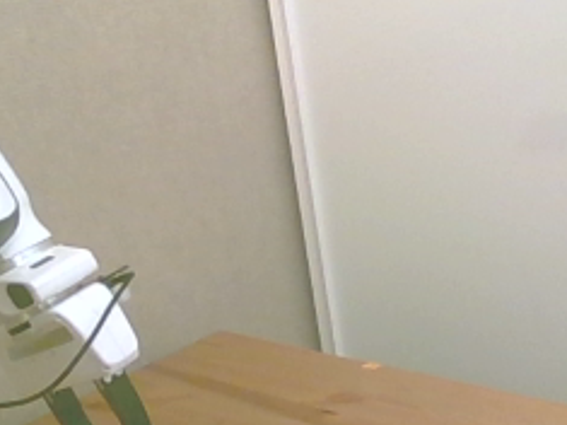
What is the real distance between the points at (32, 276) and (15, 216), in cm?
5.2
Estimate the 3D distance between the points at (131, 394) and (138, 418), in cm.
2.3
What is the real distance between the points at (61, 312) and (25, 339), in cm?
11.3
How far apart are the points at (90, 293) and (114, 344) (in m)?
0.047
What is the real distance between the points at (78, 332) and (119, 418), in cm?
9.7
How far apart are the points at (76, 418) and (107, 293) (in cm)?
16.6
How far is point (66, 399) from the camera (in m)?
0.903
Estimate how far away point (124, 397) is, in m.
0.835
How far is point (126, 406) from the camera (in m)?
0.836
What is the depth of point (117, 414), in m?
0.834
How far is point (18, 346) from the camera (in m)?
0.892
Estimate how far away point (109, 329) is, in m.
0.798
